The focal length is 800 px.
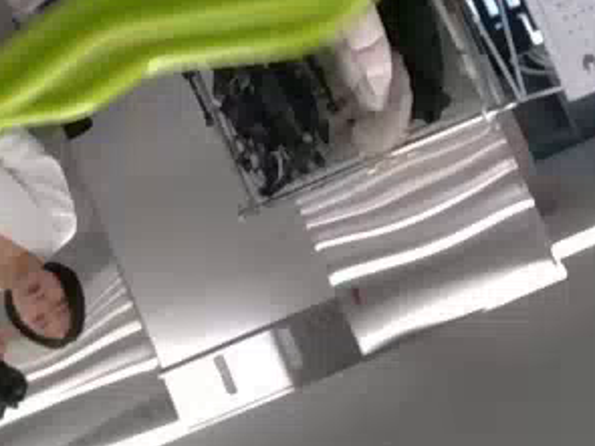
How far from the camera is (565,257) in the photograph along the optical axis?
17.191ft

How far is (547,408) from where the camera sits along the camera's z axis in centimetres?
336.0

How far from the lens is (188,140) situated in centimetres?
472.2

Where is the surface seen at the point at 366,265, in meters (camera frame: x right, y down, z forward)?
(0.305, 0.188, 3.821)

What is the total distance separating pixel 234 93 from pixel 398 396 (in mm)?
1765

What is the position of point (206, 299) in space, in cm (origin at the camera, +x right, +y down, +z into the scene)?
(-56.0, 46.1, 487.4)

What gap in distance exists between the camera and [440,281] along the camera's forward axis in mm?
3891

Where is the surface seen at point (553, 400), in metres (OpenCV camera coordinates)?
(0.996, 0.692, 3.424)

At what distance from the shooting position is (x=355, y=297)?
151.59 inches

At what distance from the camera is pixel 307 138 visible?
3210 mm

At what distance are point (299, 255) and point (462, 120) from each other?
159.8 centimetres

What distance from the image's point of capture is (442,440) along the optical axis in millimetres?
3433

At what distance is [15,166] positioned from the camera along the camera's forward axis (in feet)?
6.698

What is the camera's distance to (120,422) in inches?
155.58

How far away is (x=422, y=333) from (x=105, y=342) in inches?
59.33
